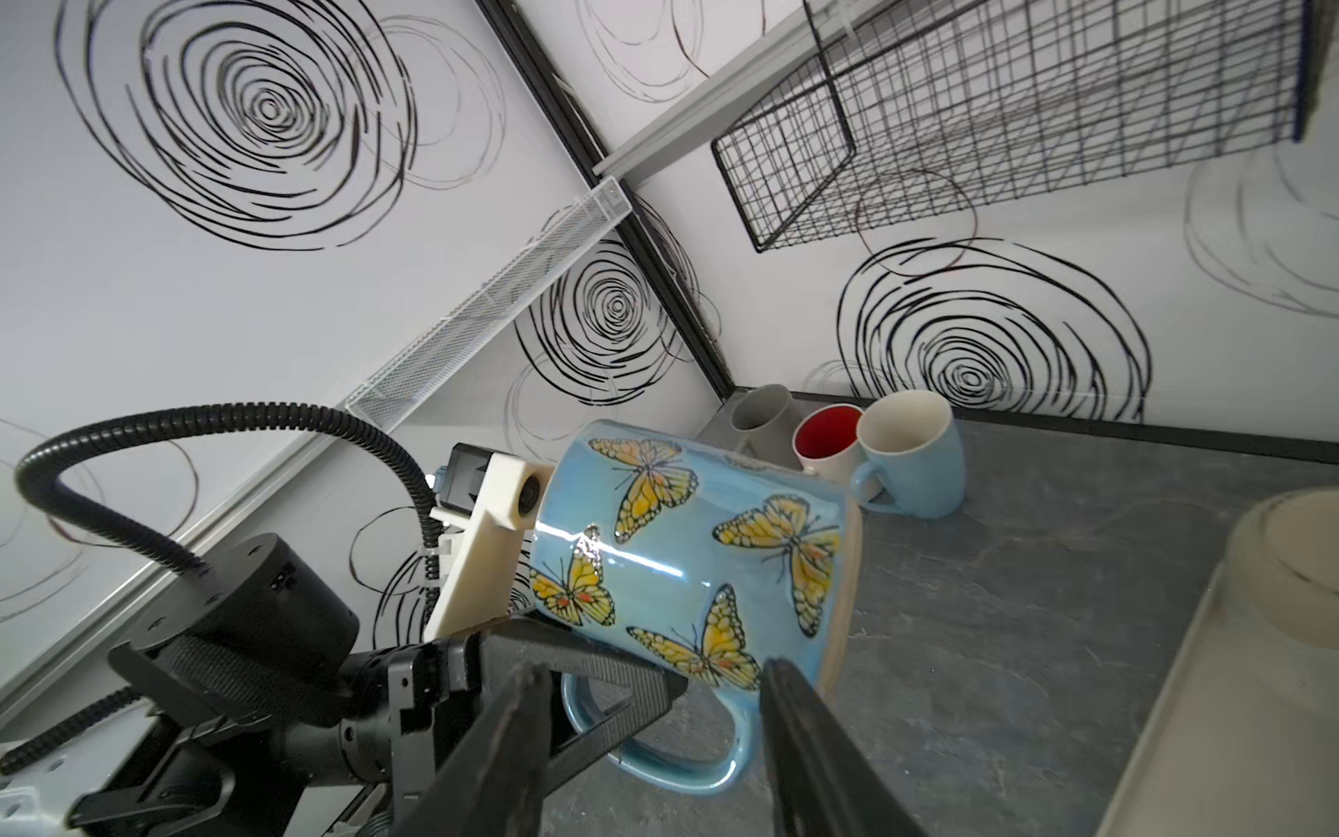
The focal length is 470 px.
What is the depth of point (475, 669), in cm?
19.1
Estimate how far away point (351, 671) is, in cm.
22.5
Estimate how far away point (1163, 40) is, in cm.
29.6
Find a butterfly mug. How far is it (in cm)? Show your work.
Location: (694, 553)
Edges: (529, 576), (841, 656)
Size in pixels = sqrt((841 - 529)**2 + (656 - 576)**2) = 322 px
Actual size ~ 11.3 cm
Depth = focal length * actual size / size in pixels = 470 * 11.3 / 322 = 16.5 cm
